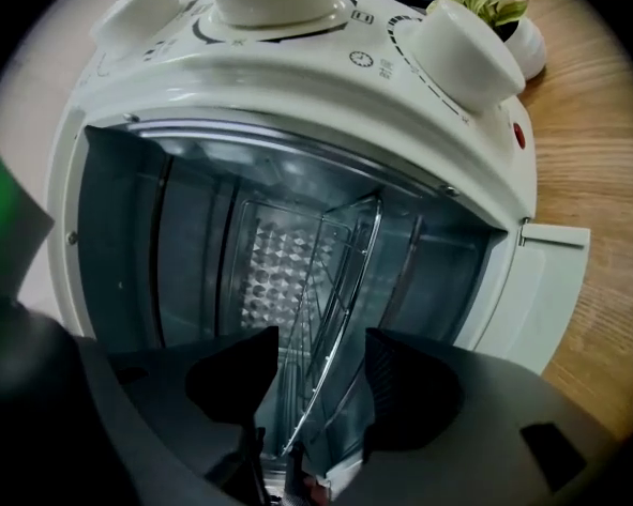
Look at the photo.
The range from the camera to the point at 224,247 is 224mm.
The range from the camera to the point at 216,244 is 216mm.
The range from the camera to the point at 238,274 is 276mm.
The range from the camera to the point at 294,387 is 243mm.
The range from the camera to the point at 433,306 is 87mm.
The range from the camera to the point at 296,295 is 298mm.
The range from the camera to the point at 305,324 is 310mm.
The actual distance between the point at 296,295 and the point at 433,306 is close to 244mm.
